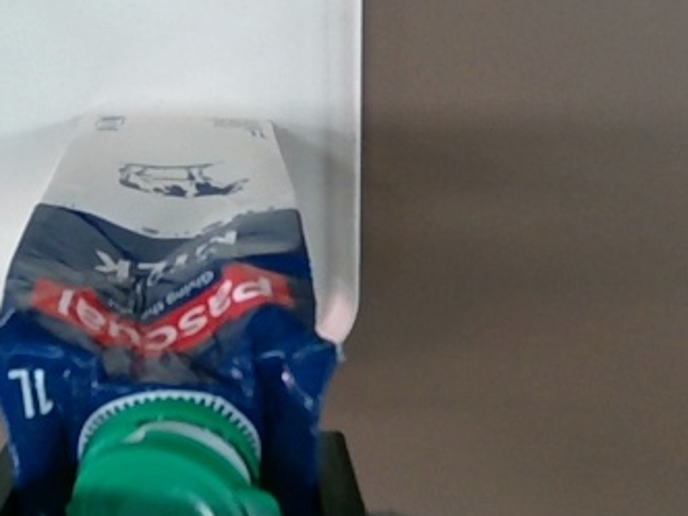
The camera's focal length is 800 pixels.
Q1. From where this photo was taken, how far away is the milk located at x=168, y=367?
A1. Around 0.138 meters.

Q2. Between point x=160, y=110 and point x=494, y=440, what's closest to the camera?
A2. Point x=160, y=110.

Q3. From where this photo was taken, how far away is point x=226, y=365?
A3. Around 0.136 meters.

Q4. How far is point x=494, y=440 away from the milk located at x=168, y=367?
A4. Around 0.274 meters.

